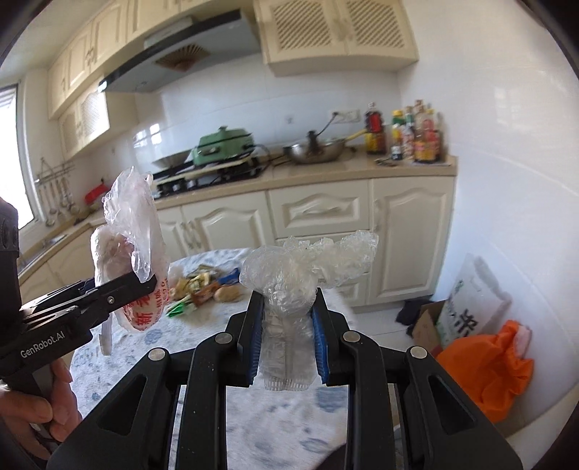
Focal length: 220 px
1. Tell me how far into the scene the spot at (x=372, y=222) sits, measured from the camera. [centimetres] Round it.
86 cm
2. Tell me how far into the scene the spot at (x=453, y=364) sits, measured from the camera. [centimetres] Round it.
41 cm
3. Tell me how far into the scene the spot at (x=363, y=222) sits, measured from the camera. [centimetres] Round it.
86 cm
